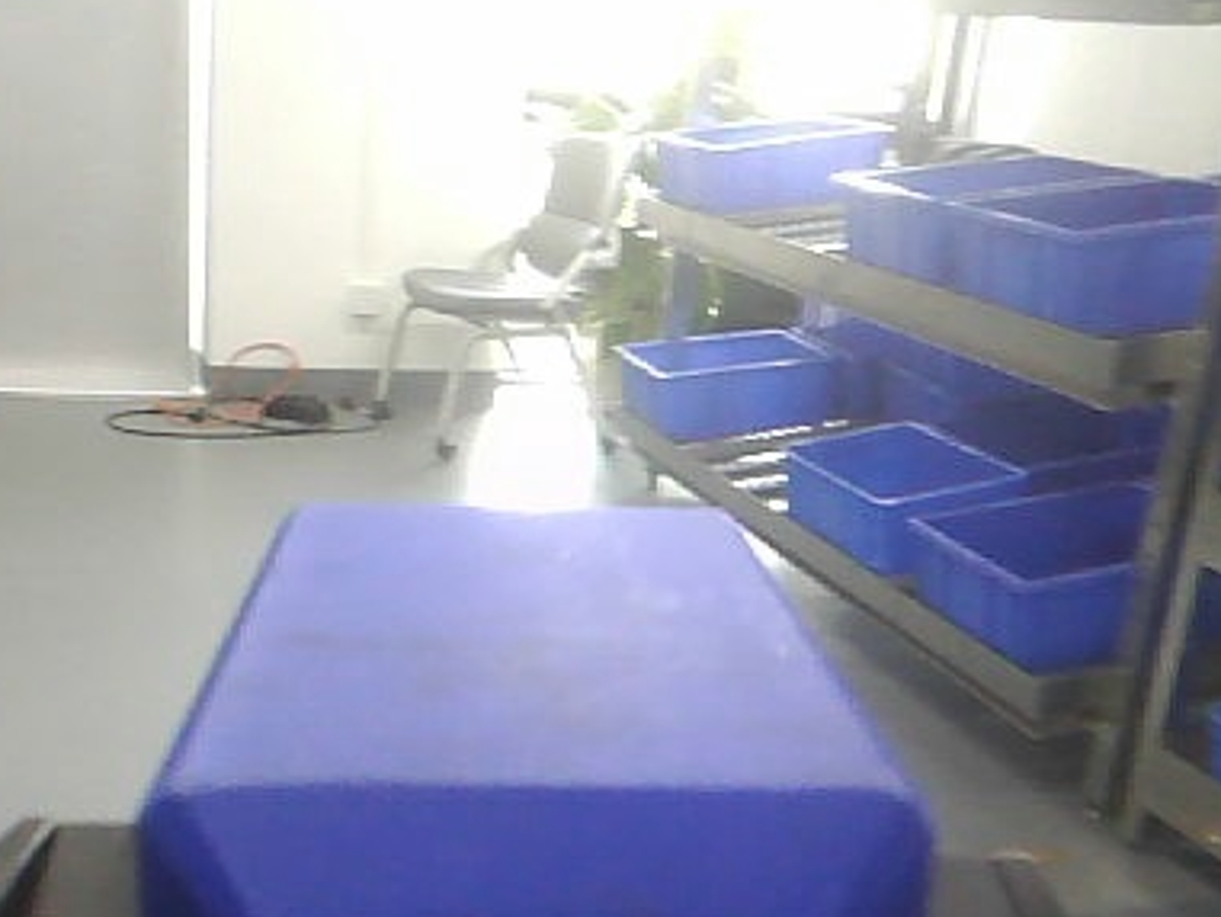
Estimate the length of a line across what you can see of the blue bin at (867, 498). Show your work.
Physical size: about 39.3 cm
Endpoints: (789, 498), (1001, 498)
Apparent size = 1001 - 789 = 212 px
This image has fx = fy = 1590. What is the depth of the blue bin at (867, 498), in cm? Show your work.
Distance = focal length * physical size / apparent size = 1590 * 39.3 / 212 = 294.7 cm
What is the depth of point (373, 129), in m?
4.299
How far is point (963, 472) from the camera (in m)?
2.973
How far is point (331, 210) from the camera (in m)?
4.334
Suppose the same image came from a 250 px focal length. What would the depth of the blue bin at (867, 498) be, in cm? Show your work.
Distance = focal length * physical size / apparent size = 250 * 39.3 / 212 = 46.3 cm
